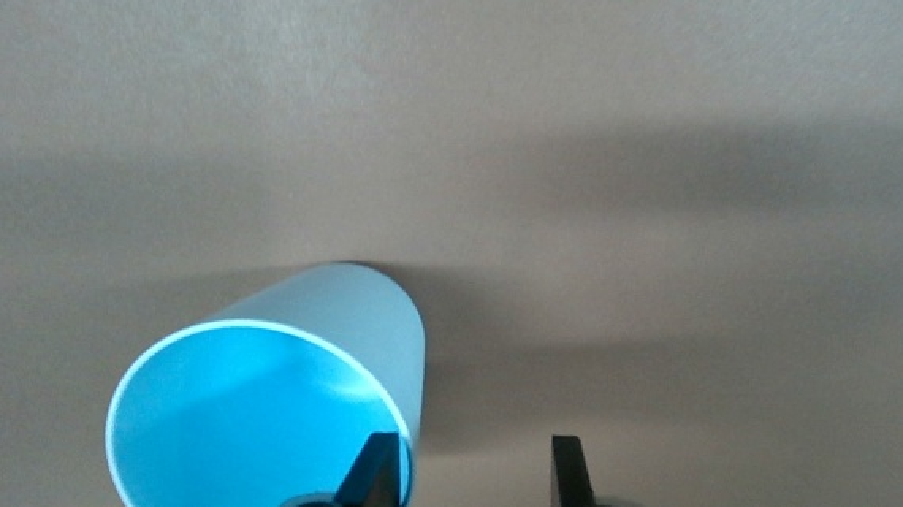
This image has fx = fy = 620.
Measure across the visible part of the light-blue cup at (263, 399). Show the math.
Actual span: about 7.4 cm
Endpoints: (113, 399), (420, 399)
Apparent span = 420 - 113 = 307 px
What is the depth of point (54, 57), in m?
0.203
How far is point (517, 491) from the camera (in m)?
0.251
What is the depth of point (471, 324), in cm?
23.0
